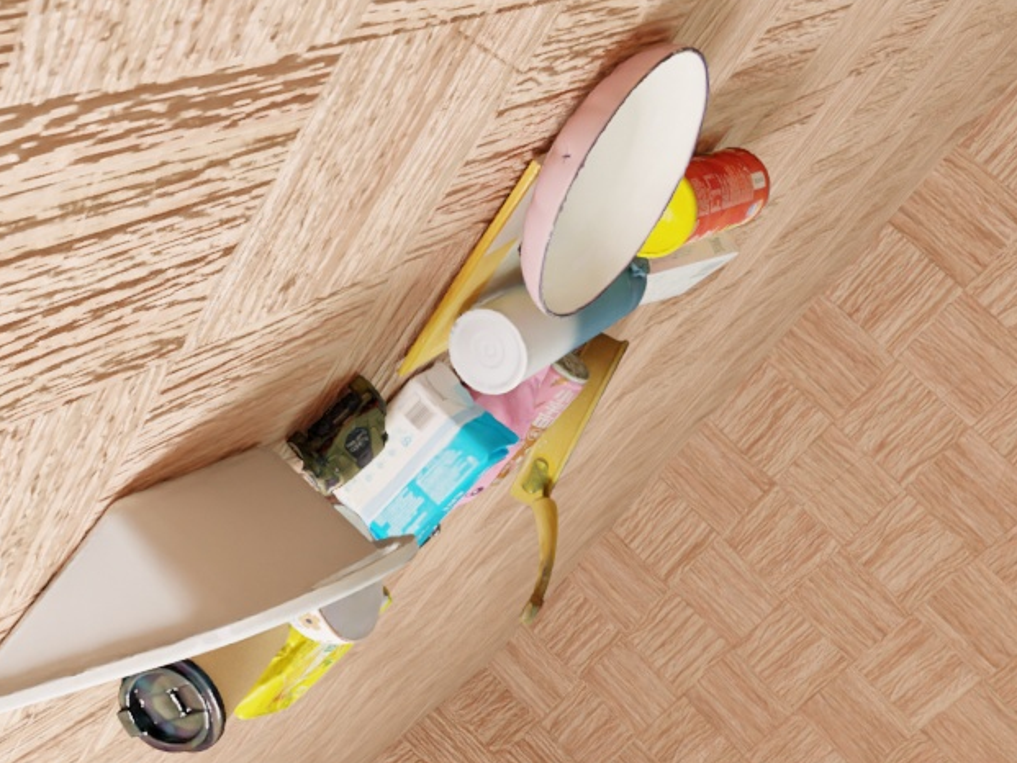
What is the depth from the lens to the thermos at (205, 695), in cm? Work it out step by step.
Edges: (117, 695), (291, 636)
Actual span parallel to the image plane ≈ 14.4 cm
Span in pixels = √((291 − 117)² + (695 − 636)²) = 184 px
Focal length ≈ 1500 px
Depth = focal length × actual span ÷ span in pixels = 1500 × 14.4 ÷ 184 = 117.4 cm
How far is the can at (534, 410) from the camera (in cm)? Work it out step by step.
Edges: (588, 374), (494, 476)
Actual span parallel to the image plane ≈ 13.1 cm
Span in pixels = √((588 − 494)² + (476 − 374)²) = 139 px
Depth = focal length × actual span ÷ span in pixels = 1500 × 13.1 ÷ 139 = 141.4 cm
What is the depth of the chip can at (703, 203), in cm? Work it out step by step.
Edges: (639, 249), (769, 196)
Actual span parallel to the image plane ≈ 11.5 cm
Span in pixels = √((769 − 639)² + (249 − 196)²) = 140 px
Depth = focal length × actual span ÷ span in pixels = 1500 × 11.5 ÷ 140 = 123.2 cm
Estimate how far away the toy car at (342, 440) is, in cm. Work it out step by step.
Edges: (302, 473), (384, 398)
Actual span parallel to the image plane ≈ 7.8 cm
Span in pixels = √((384 − 302)² + (473 − 398)²) = 111 px
Depth = focal length × actual span ÷ span in pixels = 1500 × 7.8 ÷ 111 = 105.4 cm
